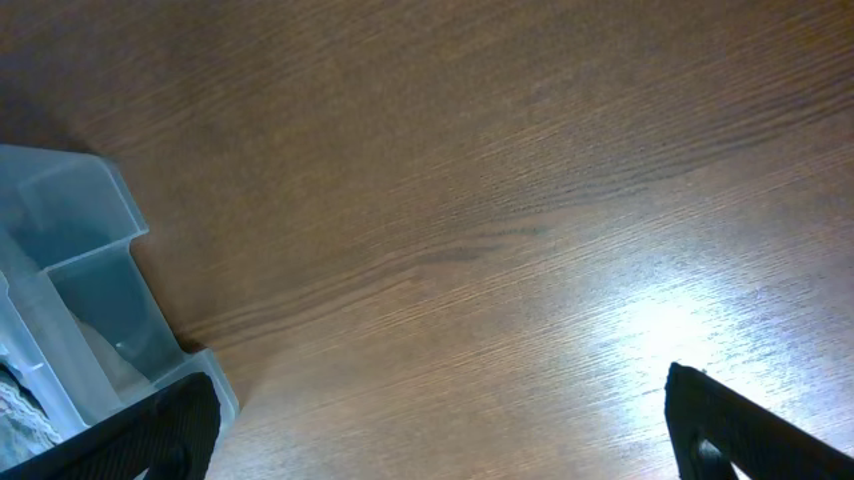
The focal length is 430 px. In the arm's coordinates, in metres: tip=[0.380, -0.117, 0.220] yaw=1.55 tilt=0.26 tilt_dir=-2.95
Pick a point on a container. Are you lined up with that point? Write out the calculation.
Container: at (75, 320)
Spot straight below the gripper: (441, 232)
Error right in the image ≈ -0.204 m
Error up in the image ≈ -0.039 m
Image right, in the arm's axes = (cos(yaw), sin(yaw)) = (cos(1.55), sin(1.55)) = (0.021, 1.000)
Image up, in the arm's axes = (-sin(yaw), cos(yaw)) = (-1.000, 0.021)
Move = error right · image right + error up · image up = -0.204 · (0.021, 1.000) + (-0.039) · (-1.000, 0.021) = (0.035, -0.205) m
Goal = tip + move = (0.380, -0.117) + (0.035, -0.205) = (0.415, -0.322) m
Length of the move = √(0.035² + (-0.205)²) = 0.208 m
Lined up (within 0.02 m)? 0.208 ≥ 0.02, so no
